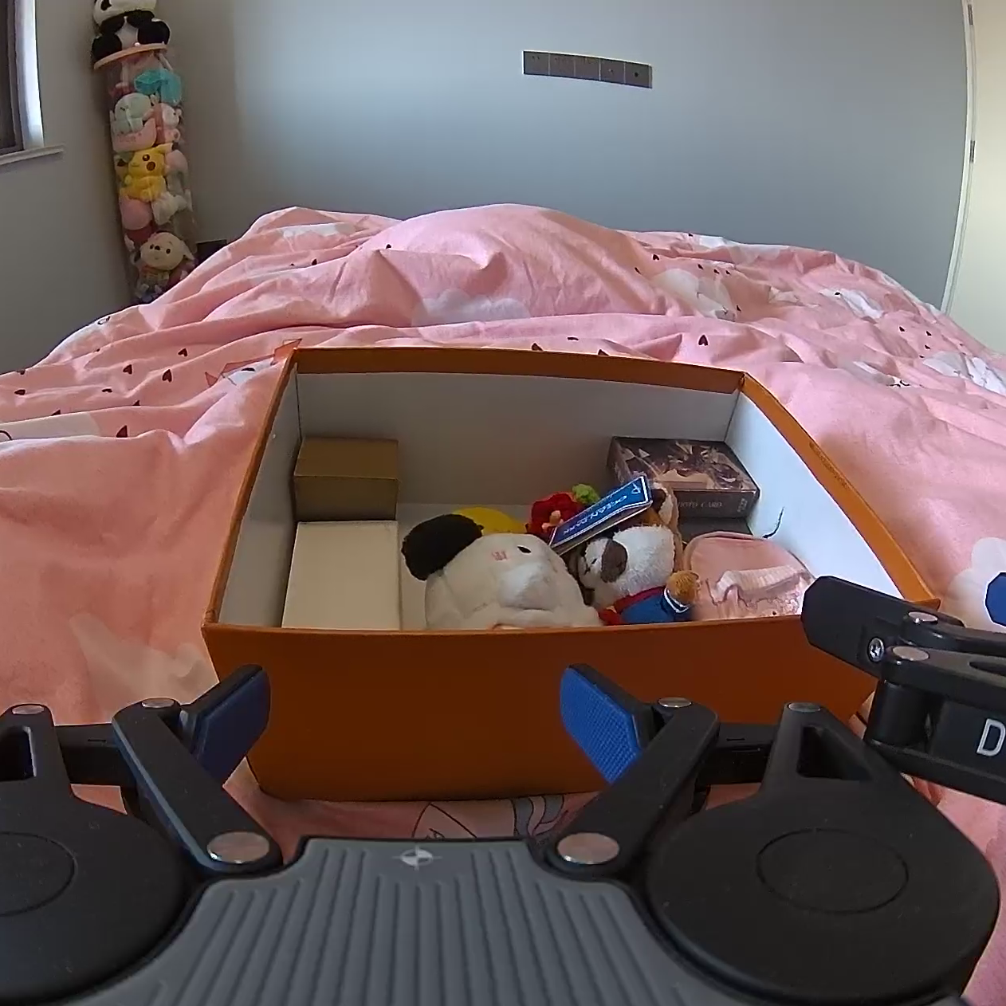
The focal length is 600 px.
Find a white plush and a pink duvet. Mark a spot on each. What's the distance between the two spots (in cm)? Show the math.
White plush: pixel (503, 580), depth ≈ 24.9 cm
Pink duvet: pixel (34, 541), depth ≈ 25.5 cm
Offset across the image ≈ 22.8 cm
Depth offset = 25.5 − 24.9 = 0.6 cm
Distance = √(offset across the image² + depth offset²) = √(22.8² + 0.6²) = 22.8 cm
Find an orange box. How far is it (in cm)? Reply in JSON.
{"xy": [410, 714], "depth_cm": 19.4}
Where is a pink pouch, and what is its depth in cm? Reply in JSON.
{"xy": [752, 577], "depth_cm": 26.5}
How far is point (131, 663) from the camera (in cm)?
27.3
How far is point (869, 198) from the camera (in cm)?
148.8
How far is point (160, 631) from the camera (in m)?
0.302
